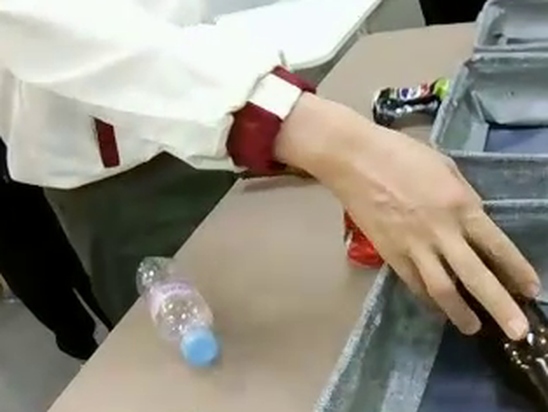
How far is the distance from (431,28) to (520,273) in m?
0.92

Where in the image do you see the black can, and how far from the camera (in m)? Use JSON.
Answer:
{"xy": [411, 100], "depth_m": 0.865}

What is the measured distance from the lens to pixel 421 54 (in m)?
1.11

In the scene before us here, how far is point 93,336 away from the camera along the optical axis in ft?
5.72

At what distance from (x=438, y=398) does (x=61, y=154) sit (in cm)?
56.4

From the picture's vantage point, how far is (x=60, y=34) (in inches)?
19.72

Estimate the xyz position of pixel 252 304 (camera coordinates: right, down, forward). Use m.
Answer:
(-0.022, 0.100, 0.635)

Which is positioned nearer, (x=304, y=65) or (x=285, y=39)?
(x=304, y=65)

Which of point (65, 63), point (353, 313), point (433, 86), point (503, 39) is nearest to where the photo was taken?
point (65, 63)

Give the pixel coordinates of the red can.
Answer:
(362,247)

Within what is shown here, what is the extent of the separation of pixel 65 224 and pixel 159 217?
0.465 feet

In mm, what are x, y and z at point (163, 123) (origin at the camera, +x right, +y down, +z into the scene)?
(-85, -65, 482)

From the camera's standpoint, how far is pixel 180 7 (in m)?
0.82

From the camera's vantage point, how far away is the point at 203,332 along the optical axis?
55.6 cm

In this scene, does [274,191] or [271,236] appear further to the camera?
[274,191]

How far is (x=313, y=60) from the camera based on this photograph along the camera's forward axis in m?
1.32

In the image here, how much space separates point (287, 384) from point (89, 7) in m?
0.36

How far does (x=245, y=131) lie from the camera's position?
1.526ft

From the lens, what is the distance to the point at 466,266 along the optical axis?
0.41 metres
